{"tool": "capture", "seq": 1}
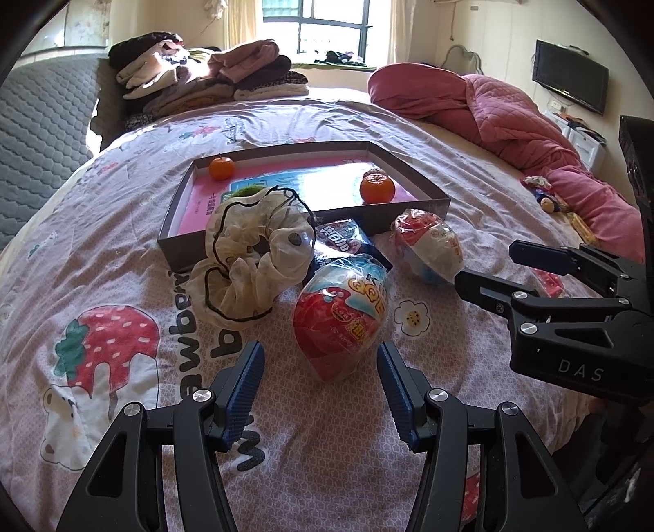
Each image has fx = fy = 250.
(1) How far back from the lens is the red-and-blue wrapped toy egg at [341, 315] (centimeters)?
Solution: 12.3
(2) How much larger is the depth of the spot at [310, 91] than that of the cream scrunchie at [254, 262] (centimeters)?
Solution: 98.1
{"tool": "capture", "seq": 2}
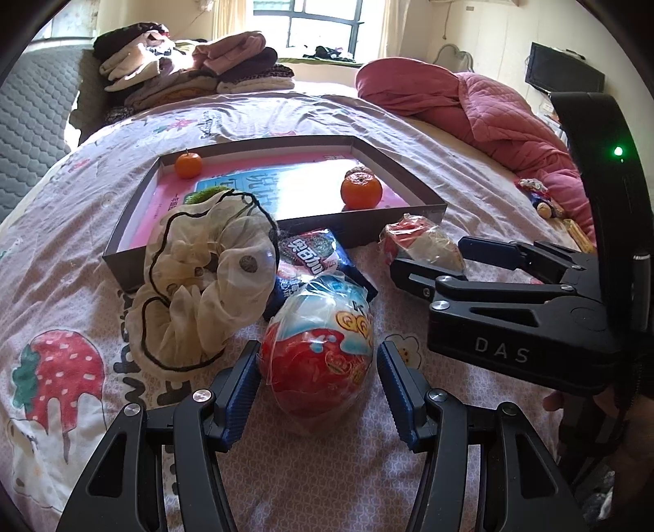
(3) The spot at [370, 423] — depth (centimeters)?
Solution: 11.7
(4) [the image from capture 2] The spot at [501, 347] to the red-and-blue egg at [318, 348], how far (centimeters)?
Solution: 6.7
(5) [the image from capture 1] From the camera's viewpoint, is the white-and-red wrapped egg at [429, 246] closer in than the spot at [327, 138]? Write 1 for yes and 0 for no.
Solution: 1
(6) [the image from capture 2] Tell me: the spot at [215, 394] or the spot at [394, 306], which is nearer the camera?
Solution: spot at [215, 394]
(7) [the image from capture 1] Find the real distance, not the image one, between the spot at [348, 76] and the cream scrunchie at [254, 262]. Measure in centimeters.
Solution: 311.5
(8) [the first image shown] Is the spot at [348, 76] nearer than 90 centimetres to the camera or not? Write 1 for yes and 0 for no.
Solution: 0
